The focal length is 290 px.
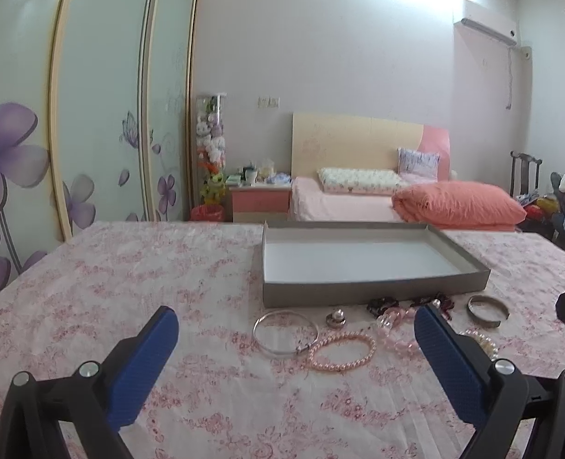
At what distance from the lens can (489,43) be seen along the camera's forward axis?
1918 millimetres

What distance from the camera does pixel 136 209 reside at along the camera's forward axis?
1.473 meters

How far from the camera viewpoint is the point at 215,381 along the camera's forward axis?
21.8 centimetres

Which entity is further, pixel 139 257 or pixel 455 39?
pixel 455 39

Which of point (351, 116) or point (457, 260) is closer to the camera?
point (457, 260)

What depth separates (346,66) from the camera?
2.106 meters

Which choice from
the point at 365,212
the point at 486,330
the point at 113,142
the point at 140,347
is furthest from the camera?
the point at 365,212

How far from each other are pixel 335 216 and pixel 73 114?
1.384 metres

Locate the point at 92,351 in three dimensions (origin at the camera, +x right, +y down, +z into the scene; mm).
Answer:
(-198, 125, 225)

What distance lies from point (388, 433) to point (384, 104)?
254.3 cm

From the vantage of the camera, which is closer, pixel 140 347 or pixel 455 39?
pixel 140 347

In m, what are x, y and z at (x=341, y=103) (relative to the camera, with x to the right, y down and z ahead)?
(0.491, -1.077, 2.222)

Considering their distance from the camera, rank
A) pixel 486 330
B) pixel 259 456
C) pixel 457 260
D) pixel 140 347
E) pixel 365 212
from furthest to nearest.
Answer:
1. pixel 365 212
2. pixel 457 260
3. pixel 486 330
4. pixel 259 456
5. pixel 140 347

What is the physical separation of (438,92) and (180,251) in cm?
271.4

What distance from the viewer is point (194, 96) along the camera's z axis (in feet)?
7.055

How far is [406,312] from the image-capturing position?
299mm

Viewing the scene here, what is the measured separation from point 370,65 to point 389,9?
655 mm

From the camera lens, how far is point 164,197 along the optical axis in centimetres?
184.5

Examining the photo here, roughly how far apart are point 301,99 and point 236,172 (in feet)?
2.737

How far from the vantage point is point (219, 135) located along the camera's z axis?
2.121m

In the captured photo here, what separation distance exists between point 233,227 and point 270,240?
0.330 feet

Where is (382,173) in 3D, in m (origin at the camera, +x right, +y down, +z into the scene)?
(0.811, -0.457, 2.190)

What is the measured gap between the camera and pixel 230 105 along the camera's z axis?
2.208 meters
